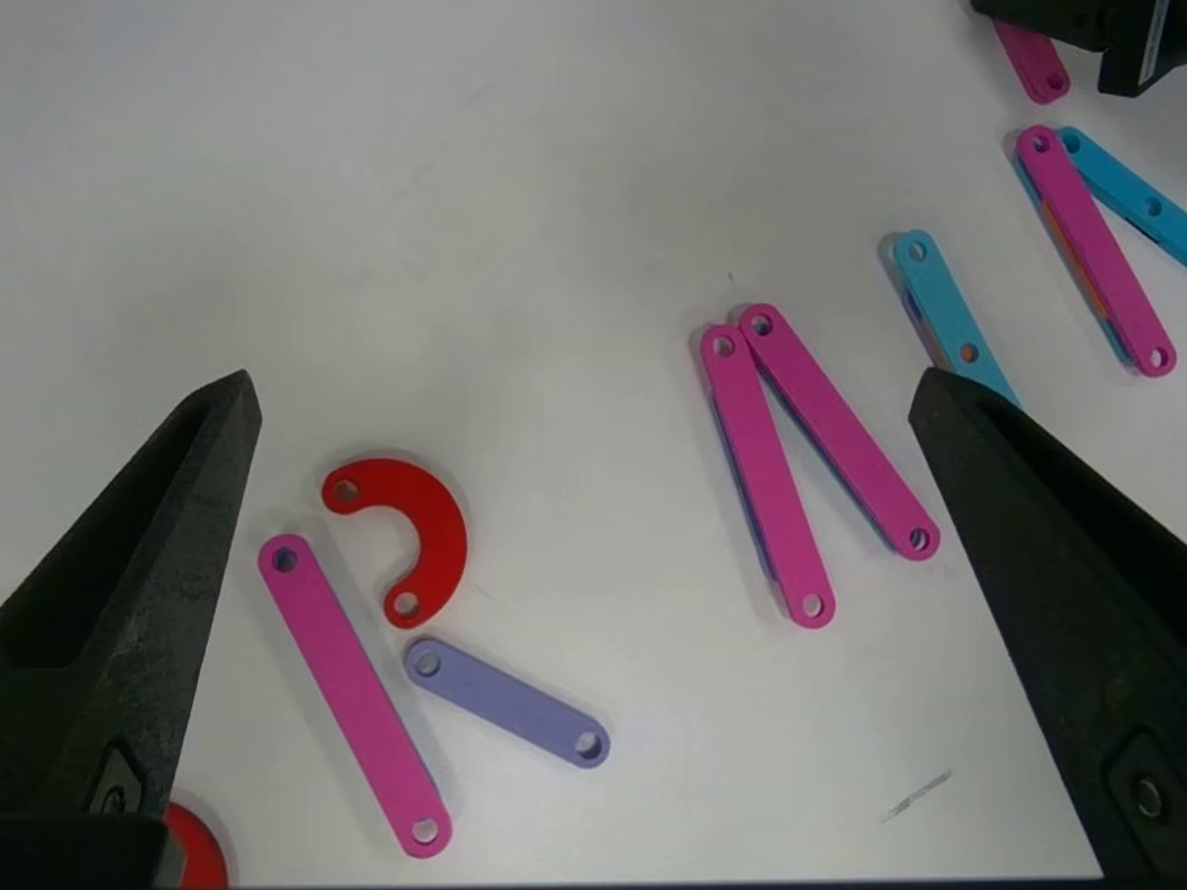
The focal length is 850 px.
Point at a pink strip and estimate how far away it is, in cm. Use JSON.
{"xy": [398, 776], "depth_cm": 31.0}
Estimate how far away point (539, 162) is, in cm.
36.2
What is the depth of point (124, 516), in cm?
9.6
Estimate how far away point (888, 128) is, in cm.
38.8
